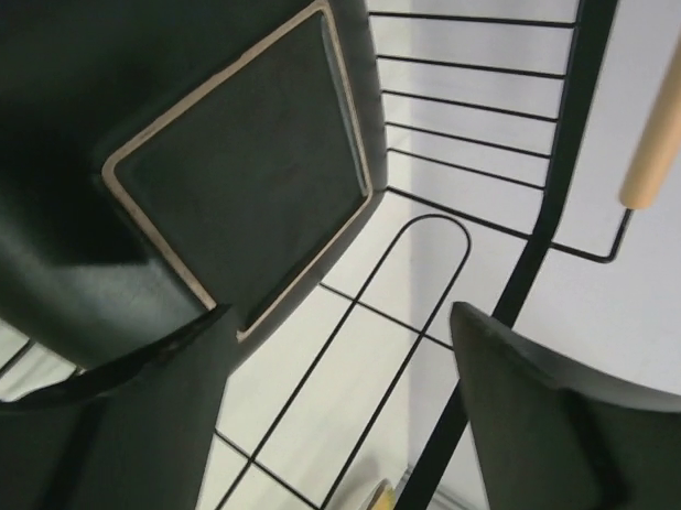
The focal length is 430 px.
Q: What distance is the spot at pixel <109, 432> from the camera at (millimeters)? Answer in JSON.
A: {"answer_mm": 69}
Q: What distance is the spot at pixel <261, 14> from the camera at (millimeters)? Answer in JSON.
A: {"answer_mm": 144}
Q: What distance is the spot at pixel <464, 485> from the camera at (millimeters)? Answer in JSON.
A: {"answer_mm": 864}
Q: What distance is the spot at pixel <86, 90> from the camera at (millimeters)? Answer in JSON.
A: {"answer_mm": 113}
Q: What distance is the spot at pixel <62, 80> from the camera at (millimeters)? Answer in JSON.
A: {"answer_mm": 108}
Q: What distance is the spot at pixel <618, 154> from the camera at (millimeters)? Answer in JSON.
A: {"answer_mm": 324}
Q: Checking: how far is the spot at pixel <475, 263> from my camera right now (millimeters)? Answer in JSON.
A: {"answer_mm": 477}
